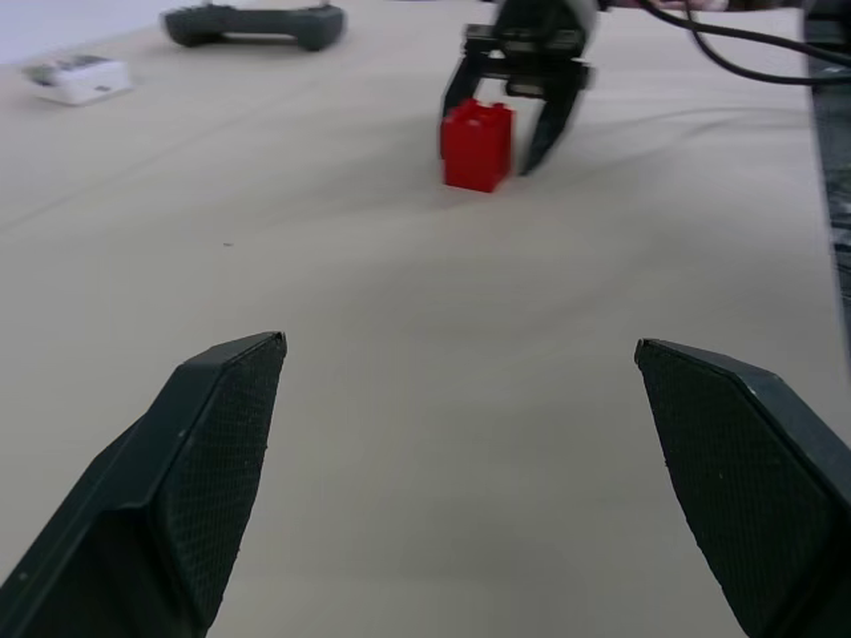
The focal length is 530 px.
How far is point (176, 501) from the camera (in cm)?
5.9
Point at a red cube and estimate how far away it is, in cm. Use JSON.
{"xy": [476, 129], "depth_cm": 29.1}
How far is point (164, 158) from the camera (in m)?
0.380
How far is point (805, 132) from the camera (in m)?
0.357
